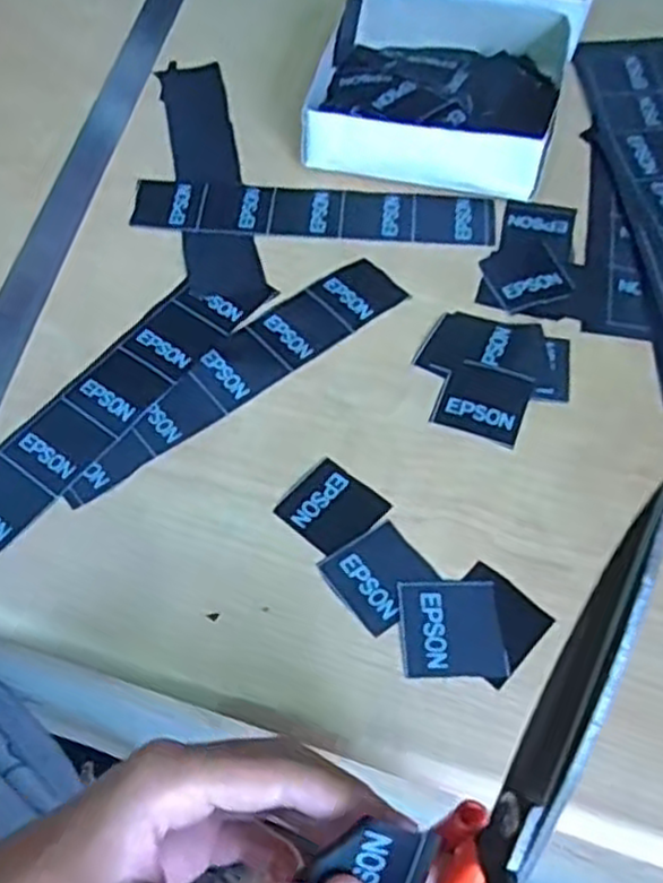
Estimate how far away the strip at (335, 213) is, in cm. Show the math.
Edges: (136, 204), (495, 222)
Actual size: about 20.4 cm
Size in the image = sqrt((495 - 136)^2 + (222 - 204)^2) = 359 px
Focal length: about 820 px
Distance from the camera = focal length * actual size / size in the image = 820 * 20.4 / 359 = 46.6 cm
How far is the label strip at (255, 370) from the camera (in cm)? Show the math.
Edges: (65, 494), (394, 282)
Actual size: about 19.5 cm
Size in the image = sqrt((394 - 65)^2 + (494 - 282)^2) = 391 px
Distance from the camera = focal length * actual size / size in the image = 820 * 19.5 / 391 = 40.9 cm
